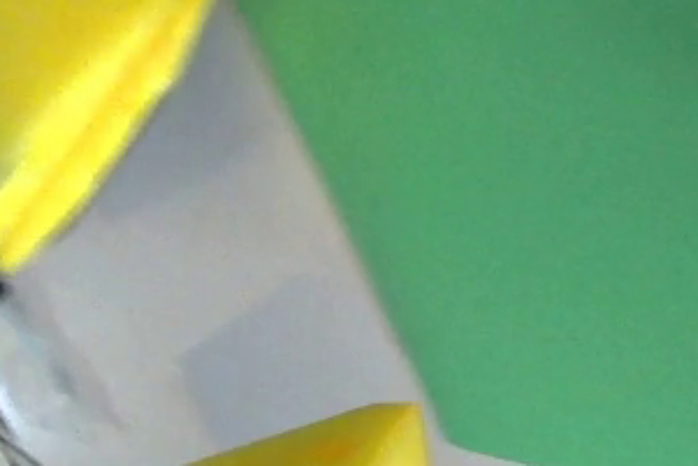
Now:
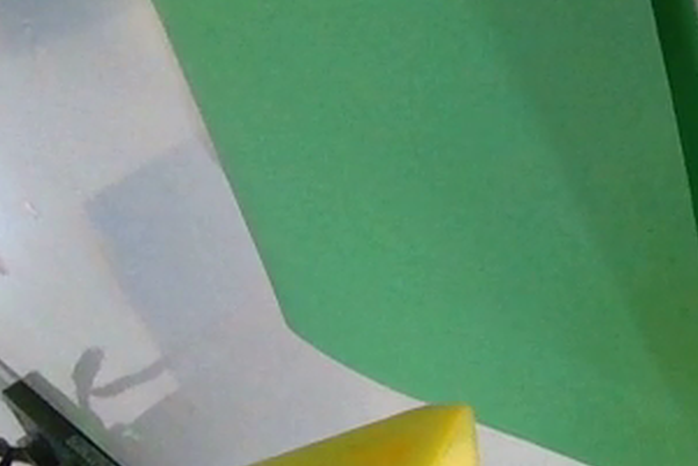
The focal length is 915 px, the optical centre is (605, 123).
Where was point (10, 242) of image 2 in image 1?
[140, 395]
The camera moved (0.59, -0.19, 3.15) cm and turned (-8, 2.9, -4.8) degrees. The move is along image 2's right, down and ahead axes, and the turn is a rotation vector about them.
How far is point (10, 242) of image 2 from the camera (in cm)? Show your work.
In image 1: (140, 395)
Lens distortion: too large to triangulate
Depth: about 31.2 cm
